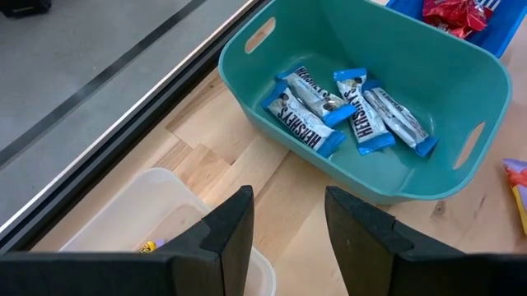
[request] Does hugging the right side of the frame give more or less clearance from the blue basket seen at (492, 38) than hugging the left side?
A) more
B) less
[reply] B
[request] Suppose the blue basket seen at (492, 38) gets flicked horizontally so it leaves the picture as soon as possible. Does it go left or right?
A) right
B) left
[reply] A
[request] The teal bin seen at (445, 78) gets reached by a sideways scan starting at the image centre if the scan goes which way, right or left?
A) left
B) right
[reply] B
